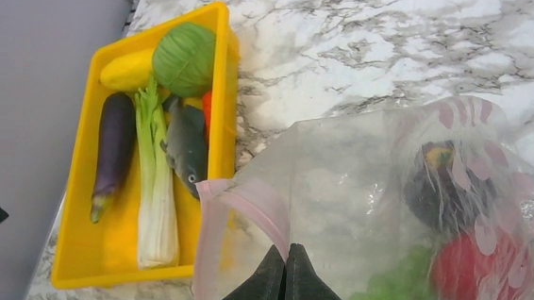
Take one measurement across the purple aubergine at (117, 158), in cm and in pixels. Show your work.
Real size: about 4.5 cm
Edges: (98, 156), (131, 160)
Apparent size = sqrt((131 - 98)^2 + (160 - 156)^2) = 33 px
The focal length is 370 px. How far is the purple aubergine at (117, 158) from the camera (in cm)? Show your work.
Depth = focal length * real size / apparent size = 370 * 4.5 / 33 = 50.5 cm
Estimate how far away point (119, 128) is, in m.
0.538
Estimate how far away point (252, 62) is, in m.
0.529
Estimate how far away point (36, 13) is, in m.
0.589
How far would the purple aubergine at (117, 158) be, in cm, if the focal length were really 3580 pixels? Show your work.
Depth = focal length * real size / apparent size = 3580 * 4.5 / 33 = 488.2 cm
